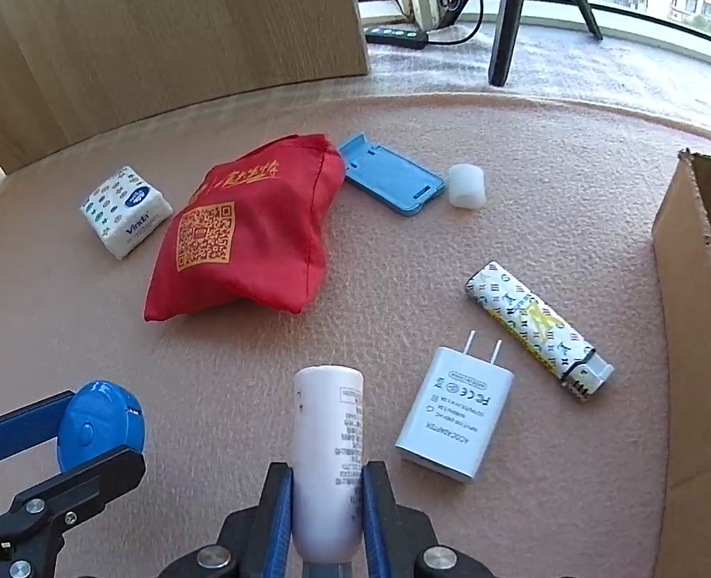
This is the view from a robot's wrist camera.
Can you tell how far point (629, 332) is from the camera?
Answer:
19 centimetres
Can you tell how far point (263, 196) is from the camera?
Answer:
21 centimetres
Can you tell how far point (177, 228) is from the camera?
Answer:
22 centimetres
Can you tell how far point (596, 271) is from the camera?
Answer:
21 centimetres
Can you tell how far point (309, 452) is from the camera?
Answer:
11 centimetres
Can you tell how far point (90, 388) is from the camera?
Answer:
16 centimetres
